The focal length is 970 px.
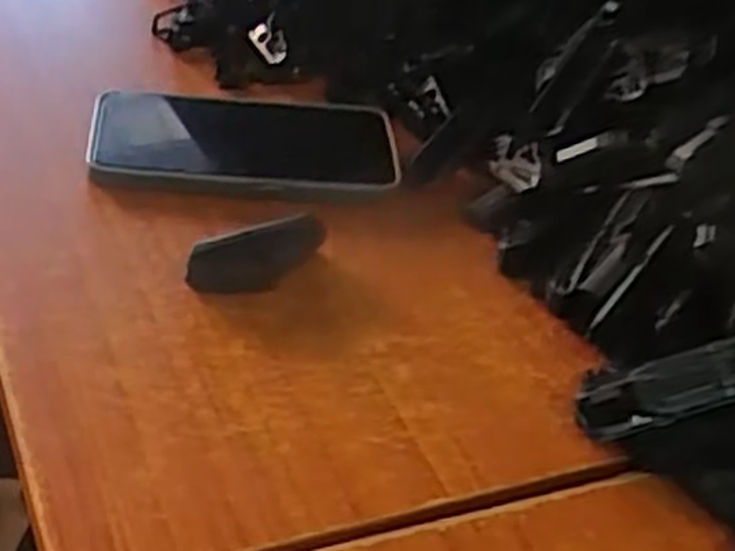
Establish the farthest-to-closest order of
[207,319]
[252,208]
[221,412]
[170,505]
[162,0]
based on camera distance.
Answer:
[162,0]
[252,208]
[207,319]
[221,412]
[170,505]

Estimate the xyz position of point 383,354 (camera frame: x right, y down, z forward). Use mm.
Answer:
(6, 36, 455)

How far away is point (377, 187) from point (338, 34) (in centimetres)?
14.8

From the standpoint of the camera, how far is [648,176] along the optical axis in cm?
53.3

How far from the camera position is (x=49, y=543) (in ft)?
1.12

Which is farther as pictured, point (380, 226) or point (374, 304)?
point (380, 226)

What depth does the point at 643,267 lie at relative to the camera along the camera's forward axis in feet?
1.58

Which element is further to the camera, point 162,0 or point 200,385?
point 162,0

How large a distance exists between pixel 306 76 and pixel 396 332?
0.22m

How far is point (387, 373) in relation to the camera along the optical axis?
449 millimetres

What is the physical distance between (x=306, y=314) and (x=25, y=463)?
0.15 meters

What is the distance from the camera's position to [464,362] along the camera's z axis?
1.523ft

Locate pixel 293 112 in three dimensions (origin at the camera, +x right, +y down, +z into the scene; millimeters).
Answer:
(-45, -96, 580)

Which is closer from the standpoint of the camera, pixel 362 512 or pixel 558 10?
pixel 362 512

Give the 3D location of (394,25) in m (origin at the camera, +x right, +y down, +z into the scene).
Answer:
(0.013, -0.158, 0.643)

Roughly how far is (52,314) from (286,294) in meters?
0.11

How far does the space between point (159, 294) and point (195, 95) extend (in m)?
0.17

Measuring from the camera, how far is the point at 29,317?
1.405 feet

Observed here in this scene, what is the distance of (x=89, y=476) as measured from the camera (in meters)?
0.37

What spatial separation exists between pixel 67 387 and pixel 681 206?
1.013ft

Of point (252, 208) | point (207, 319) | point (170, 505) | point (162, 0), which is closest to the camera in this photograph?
point (170, 505)

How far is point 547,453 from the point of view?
43.4cm

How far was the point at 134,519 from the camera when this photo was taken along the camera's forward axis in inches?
14.04
